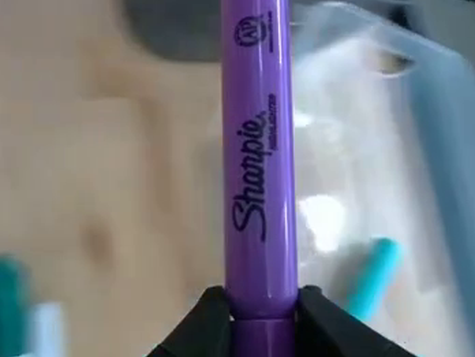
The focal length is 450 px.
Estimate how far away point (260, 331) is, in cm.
9.5
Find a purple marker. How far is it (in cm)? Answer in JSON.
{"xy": [258, 104], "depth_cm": 10.3}
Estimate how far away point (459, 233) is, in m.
0.36
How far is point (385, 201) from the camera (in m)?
0.33
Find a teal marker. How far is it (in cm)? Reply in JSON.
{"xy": [382, 261], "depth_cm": 28.8}
